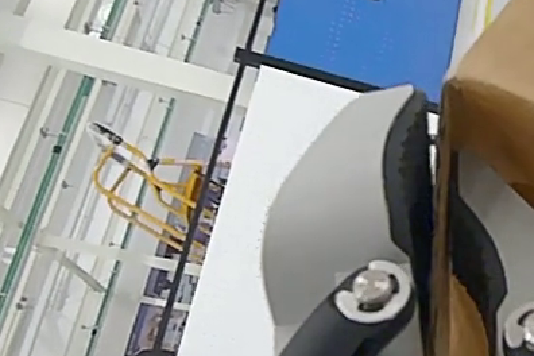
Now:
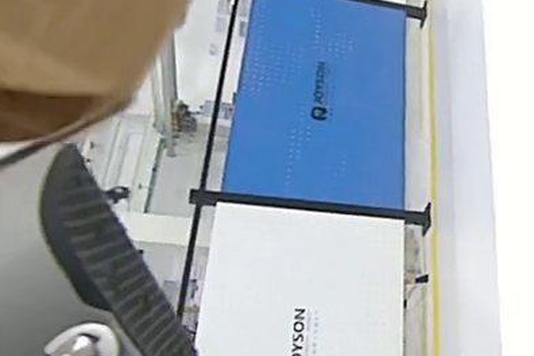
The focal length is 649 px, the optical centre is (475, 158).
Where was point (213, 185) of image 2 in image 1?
[259, 47]
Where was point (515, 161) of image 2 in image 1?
out of view
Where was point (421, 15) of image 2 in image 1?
out of view
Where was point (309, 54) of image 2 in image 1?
out of view
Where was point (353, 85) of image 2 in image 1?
out of view
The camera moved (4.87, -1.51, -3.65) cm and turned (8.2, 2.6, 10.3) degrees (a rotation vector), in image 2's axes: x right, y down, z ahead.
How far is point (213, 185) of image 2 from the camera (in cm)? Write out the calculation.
Match in image 1: (259, 47)
Lens distortion: small
With the camera's turn undone = (259, 47) rotated by (-8.2, -2.6, -10.3) degrees = (220, 183)
Shift in x = 220 - 213 = 7 px, too small to triangulate
Depth ≈ 309.6 cm
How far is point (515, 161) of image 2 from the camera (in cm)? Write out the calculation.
Match in image 1: out of view, so can't triangulate
Depth ≈ 55.0 cm
